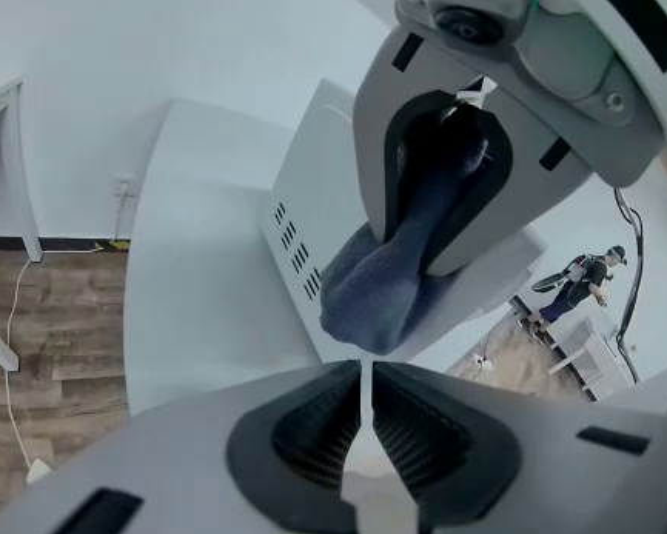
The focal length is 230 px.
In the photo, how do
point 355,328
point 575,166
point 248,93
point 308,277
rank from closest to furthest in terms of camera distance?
point 575,166 < point 355,328 < point 308,277 < point 248,93

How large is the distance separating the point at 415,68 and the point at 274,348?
280 mm

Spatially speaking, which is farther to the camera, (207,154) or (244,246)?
(207,154)

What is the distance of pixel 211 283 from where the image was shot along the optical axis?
28.0 centimetres

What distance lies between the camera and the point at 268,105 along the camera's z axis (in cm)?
78.2

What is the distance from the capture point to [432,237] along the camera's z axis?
121mm

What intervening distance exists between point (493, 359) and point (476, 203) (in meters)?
2.280

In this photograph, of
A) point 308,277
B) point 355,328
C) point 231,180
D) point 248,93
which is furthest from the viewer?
point 248,93

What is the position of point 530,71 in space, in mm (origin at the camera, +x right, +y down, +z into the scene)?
(79, -81, 57)

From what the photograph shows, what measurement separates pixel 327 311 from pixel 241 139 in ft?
2.195

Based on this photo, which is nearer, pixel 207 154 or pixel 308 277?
pixel 308 277

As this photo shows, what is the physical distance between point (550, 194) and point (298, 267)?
0.830ft

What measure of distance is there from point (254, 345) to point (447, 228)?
233 mm

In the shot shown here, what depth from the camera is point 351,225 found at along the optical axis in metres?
0.214

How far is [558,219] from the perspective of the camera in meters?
2.503

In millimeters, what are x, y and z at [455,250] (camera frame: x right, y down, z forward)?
(66, -9, 115)

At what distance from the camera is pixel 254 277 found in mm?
318

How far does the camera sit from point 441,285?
0.133 metres

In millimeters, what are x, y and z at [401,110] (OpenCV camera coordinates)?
(32, -78, 97)

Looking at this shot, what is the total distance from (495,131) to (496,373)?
2.239 metres

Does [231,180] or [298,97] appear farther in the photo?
[298,97]

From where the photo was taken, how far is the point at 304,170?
268 mm

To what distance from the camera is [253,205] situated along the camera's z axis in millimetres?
426
